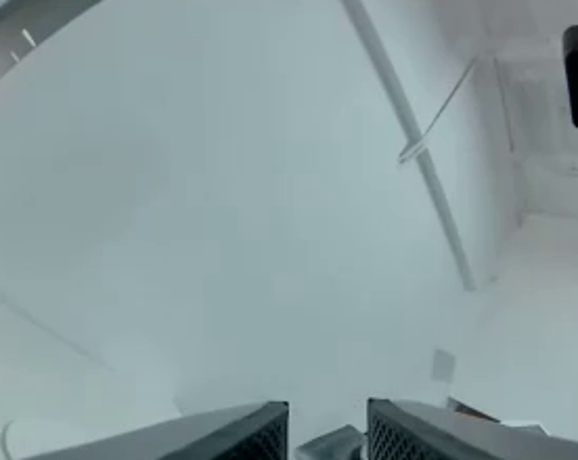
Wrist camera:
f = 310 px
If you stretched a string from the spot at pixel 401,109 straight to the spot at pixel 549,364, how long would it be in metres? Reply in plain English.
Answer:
It comes to 1.78 meters.
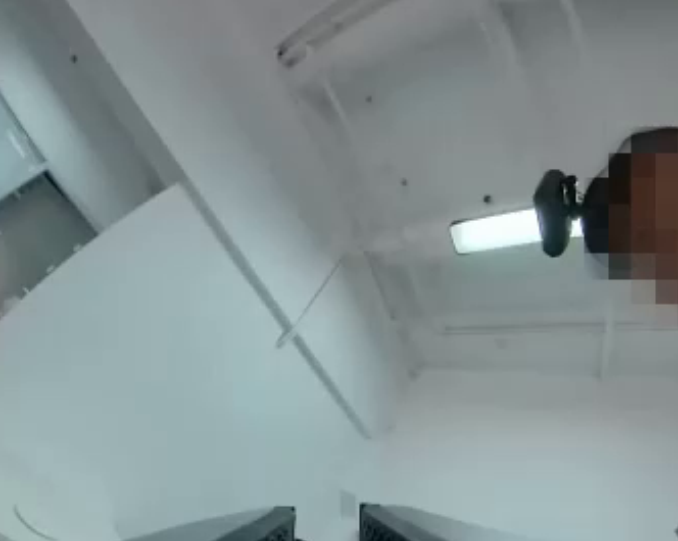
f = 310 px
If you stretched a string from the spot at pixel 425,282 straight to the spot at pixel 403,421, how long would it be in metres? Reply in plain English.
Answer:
It comes to 1.26 meters.
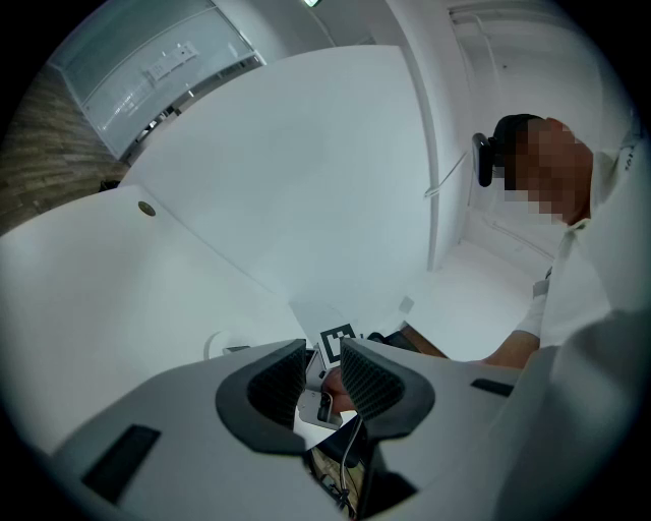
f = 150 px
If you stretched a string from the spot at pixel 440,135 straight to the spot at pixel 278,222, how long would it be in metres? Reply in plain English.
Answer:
It comes to 1.31 meters.
